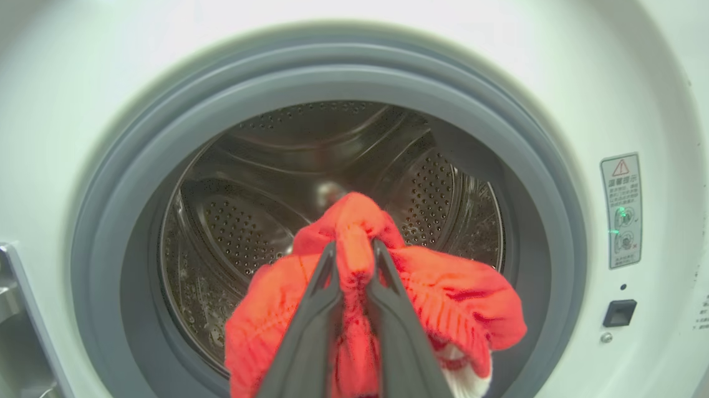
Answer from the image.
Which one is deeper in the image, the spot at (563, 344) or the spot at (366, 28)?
the spot at (563, 344)

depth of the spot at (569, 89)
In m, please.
around 0.158 m

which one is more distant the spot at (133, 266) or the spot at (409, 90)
the spot at (133, 266)

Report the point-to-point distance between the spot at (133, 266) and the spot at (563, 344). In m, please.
around 0.292 m

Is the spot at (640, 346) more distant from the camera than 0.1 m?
yes

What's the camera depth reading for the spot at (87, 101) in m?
around 0.132 m

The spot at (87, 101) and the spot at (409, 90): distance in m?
around 0.149 m

